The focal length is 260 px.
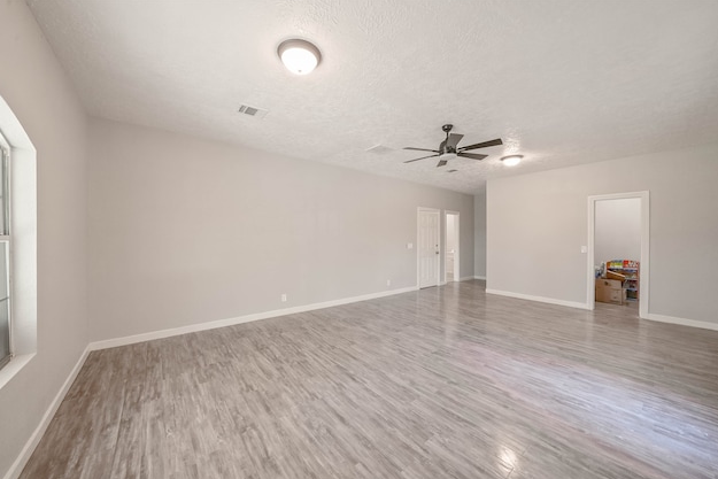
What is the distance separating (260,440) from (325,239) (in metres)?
3.72

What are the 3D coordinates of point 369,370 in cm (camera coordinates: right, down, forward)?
(11, 139, 275)

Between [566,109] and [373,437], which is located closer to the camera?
[373,437]

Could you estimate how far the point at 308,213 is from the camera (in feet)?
16.4

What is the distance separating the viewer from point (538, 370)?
2755 mm

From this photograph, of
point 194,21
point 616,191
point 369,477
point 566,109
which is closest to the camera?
point 369,477

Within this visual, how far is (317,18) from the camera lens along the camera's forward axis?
1774mm

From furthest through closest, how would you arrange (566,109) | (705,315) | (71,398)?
(705,315)
(566,109)
(71,398)

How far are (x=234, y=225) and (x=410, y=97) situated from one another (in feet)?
10.4

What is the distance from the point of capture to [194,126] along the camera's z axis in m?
3.51

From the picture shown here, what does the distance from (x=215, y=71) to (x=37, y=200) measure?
164 centimetres

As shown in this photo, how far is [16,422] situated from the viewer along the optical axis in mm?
1532

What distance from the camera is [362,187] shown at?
582 centimetres

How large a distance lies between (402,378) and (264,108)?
3264 mm

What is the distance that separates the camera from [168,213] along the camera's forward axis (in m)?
3.63

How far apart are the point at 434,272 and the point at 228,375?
6.02m

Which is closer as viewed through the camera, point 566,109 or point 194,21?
point 194,21

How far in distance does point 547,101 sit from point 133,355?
542cm

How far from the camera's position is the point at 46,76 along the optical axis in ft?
6.54

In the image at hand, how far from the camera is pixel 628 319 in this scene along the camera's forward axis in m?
4.46

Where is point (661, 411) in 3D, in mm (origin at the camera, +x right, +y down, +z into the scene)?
(2445, 1398, 2112)

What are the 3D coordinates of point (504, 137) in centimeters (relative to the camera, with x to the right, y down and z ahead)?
(208, -145, 375)

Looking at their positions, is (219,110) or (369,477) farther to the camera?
(219,110)
